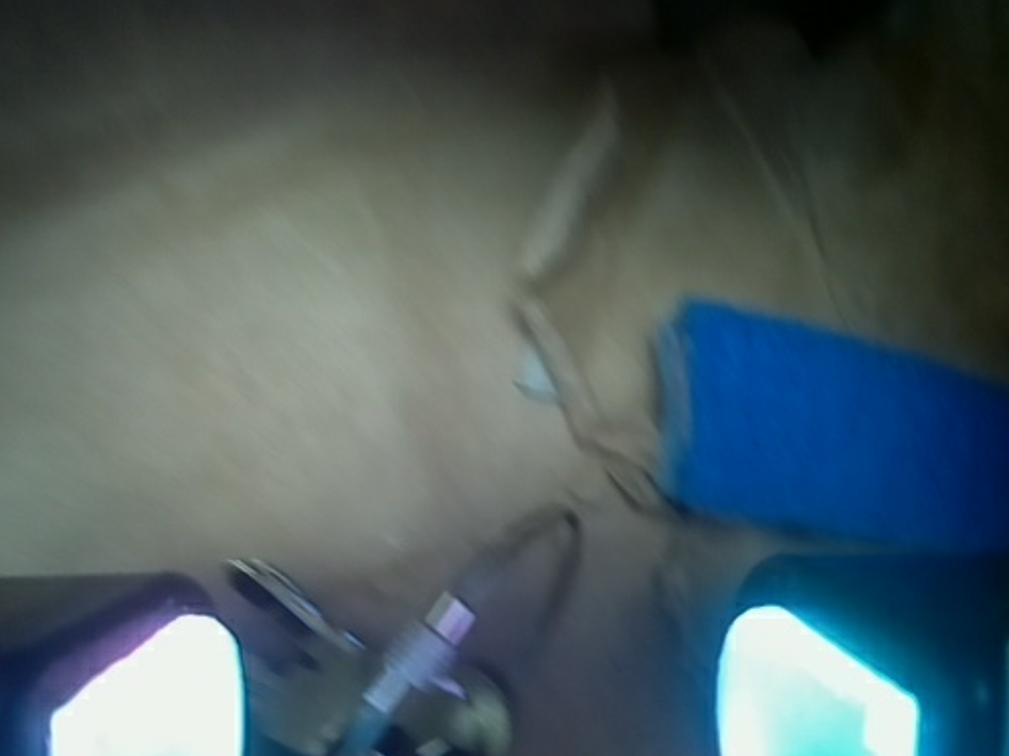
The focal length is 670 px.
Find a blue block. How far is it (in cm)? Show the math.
Position in the image: (856, 435)
Edge pixels: (854, 538), (890, 351)
Size in pixels = sqrt((890 - 854)^2 + (538 - 351)^2) = 190 px
Physical size ≈ 2.6 cm
Distance from the camera = focal length * physical size / size in pixels = 670 * 2.6 / 190 = 9.2 cm
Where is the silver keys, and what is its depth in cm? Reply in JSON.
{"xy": [379, 720], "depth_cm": 9.8}
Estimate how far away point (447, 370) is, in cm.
10.8
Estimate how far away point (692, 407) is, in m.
0.090
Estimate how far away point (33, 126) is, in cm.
9.5
